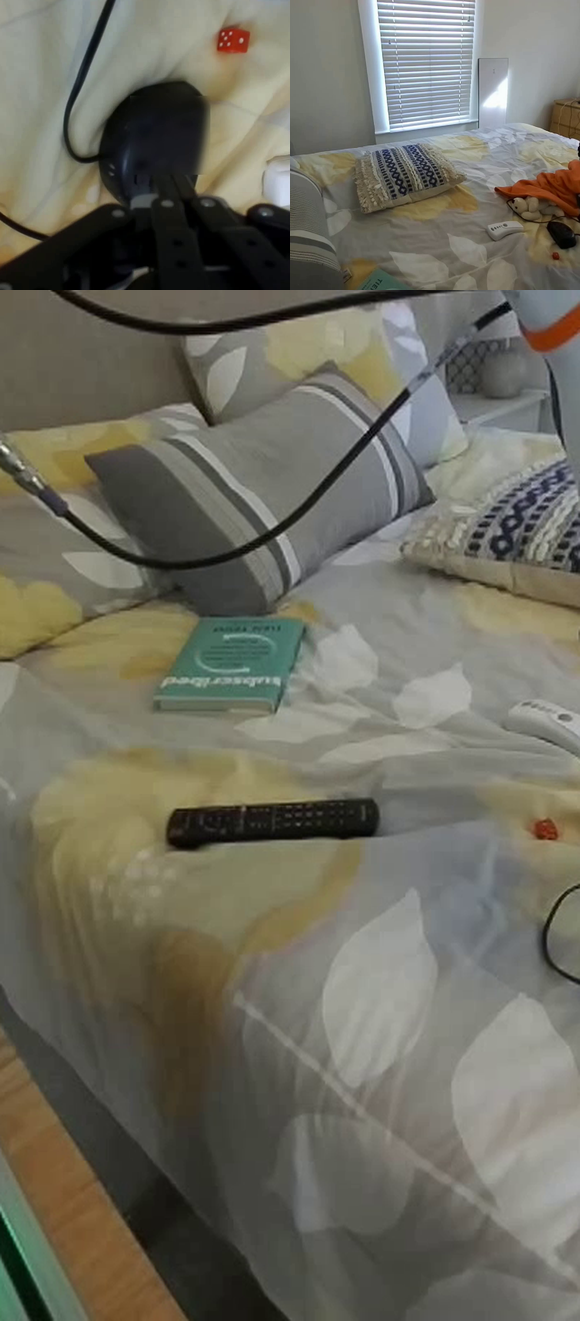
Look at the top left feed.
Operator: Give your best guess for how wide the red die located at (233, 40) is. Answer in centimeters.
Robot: 2.2 centimeters
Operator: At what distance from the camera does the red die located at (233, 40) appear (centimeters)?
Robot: 24.1 centimeters
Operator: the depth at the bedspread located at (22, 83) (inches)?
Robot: 8.5 inches
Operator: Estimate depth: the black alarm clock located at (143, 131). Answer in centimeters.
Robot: 22.1 centimeters
